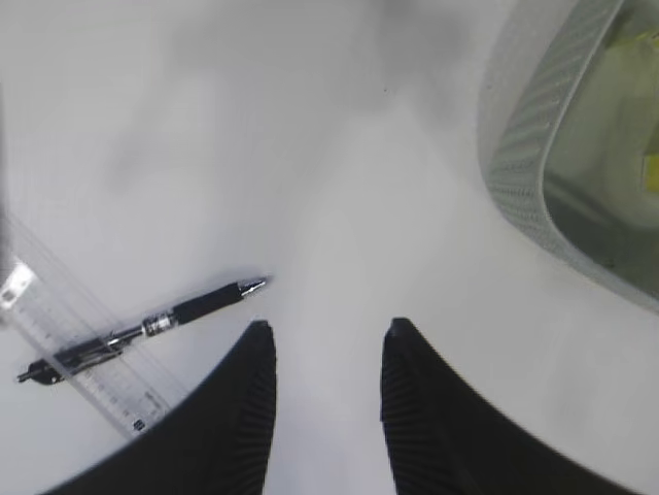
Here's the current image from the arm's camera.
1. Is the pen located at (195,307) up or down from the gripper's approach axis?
It's down in the gripper's frame.
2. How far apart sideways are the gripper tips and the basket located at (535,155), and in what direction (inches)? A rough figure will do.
Roughly 4 inches to the right.
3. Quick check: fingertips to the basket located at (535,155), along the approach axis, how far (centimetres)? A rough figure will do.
11 centimetres more.
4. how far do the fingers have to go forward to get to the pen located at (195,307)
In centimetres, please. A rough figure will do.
About 14 centimetres along the axis.
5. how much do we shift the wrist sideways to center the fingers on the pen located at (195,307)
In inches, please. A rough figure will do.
3 inches to the left, roughly.
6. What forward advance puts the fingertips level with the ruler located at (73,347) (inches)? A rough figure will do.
Close to 5 inches.
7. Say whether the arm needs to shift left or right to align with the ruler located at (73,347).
The answer is left.
